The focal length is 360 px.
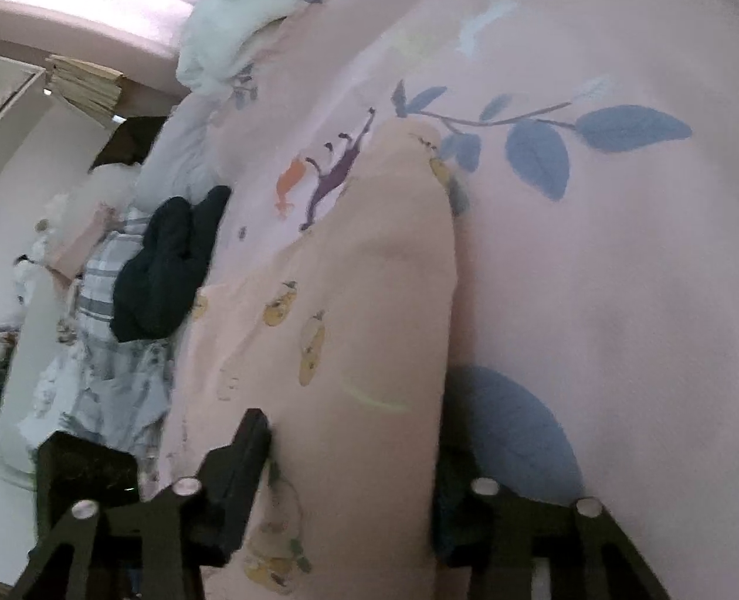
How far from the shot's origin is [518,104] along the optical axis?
0.123m

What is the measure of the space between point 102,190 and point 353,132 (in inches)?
43.49

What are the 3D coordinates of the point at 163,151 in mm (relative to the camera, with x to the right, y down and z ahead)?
(-513, -394, 760)

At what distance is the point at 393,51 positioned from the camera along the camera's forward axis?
243 mm

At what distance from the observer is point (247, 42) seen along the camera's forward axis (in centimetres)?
42.0

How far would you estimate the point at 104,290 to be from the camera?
651 millimetres

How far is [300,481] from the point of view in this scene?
9.7 cm

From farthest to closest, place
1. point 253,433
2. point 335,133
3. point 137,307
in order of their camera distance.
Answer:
point 137,307, point 335,133, point 253,433

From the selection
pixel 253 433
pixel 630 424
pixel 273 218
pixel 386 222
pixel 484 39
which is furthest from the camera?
pixel 273 218

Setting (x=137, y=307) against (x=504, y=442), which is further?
(x=137, y=307)

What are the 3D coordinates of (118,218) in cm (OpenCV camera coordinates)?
(-66.9, -23.6, 78.9)

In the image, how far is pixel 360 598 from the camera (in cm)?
7.4

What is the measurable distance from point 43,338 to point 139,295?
50.5 centimetres

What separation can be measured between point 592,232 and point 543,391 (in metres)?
0.045

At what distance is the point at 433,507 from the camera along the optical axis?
8.3cm

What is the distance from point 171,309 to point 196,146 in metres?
0.439

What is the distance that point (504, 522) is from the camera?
63 millimetres

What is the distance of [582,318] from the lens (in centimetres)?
7.9

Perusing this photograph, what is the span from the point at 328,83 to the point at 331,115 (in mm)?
117

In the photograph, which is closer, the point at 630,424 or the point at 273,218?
the point at 630,424

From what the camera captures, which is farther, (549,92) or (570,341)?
(549,92)

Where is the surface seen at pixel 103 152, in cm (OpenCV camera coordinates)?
(-98.6, -59.3, 101.7)

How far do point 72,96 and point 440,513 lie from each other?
1.779 meters
